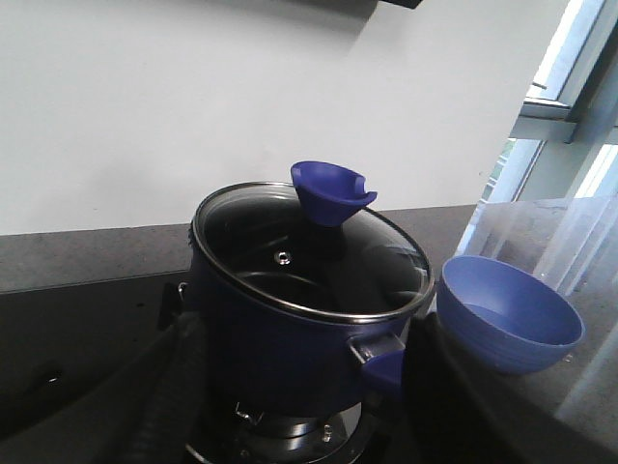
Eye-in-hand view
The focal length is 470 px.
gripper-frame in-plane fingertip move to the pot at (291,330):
left: 0.8 cm, then down: 8.1 cm
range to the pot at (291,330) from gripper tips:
15.0 cm
